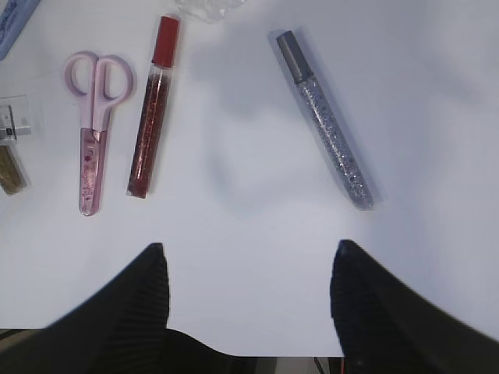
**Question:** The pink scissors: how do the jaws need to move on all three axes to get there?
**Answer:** Roughly 0.107 m to the left, 0.001 m up and 0.181 m forward.

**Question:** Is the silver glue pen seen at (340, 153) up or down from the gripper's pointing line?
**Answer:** To aim directly at the silver glue pen seen at (340, 153), the end effector must shift, in its own frame, down.

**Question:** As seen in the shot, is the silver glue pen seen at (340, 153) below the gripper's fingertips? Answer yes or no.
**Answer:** No.

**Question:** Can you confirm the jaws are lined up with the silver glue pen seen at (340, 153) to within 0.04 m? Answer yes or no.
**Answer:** No

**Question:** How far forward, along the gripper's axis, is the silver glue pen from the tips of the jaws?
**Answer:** 0.134 m more.

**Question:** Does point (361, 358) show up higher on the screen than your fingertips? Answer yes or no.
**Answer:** No.

